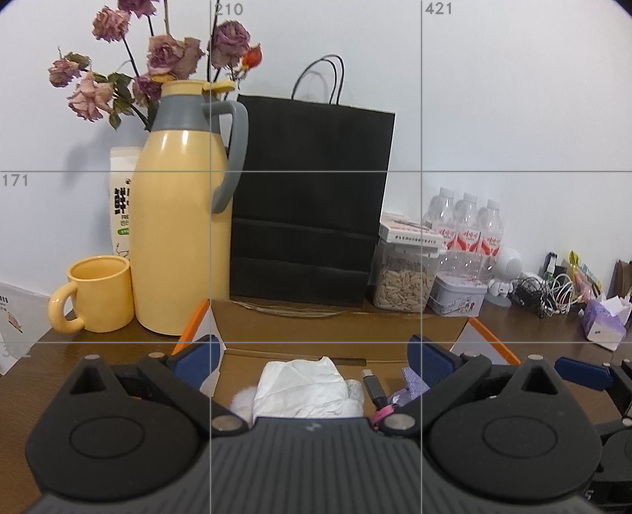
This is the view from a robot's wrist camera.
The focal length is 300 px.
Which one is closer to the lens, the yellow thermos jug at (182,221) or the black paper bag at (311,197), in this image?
yellow thermos jug
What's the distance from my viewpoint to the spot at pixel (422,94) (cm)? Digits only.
49.8
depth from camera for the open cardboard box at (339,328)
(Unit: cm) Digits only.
32.7
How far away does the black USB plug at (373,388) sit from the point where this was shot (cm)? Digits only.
19.4
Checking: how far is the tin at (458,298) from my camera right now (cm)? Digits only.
49.2
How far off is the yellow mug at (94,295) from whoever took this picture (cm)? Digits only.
28.9
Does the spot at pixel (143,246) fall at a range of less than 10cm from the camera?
No.
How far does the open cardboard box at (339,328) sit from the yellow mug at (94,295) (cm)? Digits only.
30.4
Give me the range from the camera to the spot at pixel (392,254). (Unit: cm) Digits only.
47.3
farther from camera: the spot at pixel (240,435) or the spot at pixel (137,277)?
spot at pixel (137,277)
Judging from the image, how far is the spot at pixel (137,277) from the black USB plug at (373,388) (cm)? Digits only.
30.0
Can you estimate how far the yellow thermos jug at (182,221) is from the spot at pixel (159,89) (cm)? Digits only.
19.6
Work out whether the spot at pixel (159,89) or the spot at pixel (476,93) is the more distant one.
spot at pixel (476,93)
